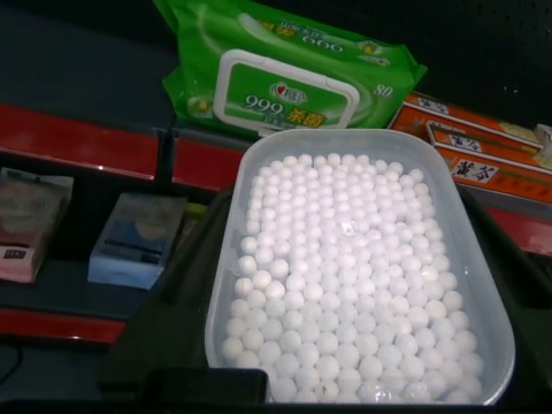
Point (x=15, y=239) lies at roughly 650 mm from the camera.
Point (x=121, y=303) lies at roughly 668 mm from the camera.
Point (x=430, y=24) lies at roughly 534 mm from the camera.
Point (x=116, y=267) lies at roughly 669 mm from the camera.
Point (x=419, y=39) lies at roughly 551 mm from the camera.
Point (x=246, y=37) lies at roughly 282 mm from the camera.
